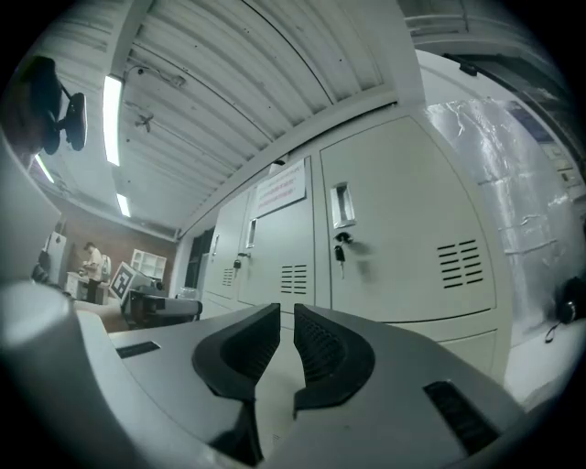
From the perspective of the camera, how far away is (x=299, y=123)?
1162 mm

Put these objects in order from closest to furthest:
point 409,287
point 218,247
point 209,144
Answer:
point 409,287 < point 218,247 < point 209,144

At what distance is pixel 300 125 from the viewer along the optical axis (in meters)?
1.14

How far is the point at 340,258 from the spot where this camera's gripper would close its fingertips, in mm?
136

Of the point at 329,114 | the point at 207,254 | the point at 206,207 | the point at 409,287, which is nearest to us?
the point at 409,287

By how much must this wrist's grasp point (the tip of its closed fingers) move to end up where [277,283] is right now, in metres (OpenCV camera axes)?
(-0.022, 0.054, 0.204)

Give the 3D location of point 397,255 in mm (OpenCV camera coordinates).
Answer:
(164, 27, 179)

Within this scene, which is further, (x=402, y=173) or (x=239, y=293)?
(x=239, y=293)

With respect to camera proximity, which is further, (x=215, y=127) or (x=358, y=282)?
(x=215, y=127)

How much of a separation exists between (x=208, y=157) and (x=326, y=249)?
200.1 centimetres

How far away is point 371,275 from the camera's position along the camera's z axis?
0.644 ft

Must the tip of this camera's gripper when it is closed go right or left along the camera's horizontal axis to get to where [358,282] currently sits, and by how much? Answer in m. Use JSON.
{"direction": "right", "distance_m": 0.117}

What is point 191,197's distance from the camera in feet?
7.54

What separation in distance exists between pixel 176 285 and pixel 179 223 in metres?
1.75

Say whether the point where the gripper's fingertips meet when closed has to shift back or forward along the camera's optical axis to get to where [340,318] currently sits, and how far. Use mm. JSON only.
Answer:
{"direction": "back", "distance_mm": 26}

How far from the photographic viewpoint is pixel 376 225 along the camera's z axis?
0.21 metres

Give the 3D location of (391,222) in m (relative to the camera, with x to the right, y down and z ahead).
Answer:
(0.167, -0.025, 0.199)

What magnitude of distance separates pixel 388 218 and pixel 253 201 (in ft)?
1.45

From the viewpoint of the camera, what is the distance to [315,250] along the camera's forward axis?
27.6 centimetres

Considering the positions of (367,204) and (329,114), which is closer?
(367,204)

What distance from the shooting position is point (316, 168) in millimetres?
348

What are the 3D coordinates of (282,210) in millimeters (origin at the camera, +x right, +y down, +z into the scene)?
(-22, -76, 381)

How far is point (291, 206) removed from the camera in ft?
1.19

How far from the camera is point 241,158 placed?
1.57 meters

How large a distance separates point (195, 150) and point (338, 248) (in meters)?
2.06

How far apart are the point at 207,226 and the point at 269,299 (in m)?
3.22

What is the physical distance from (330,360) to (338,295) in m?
0.17
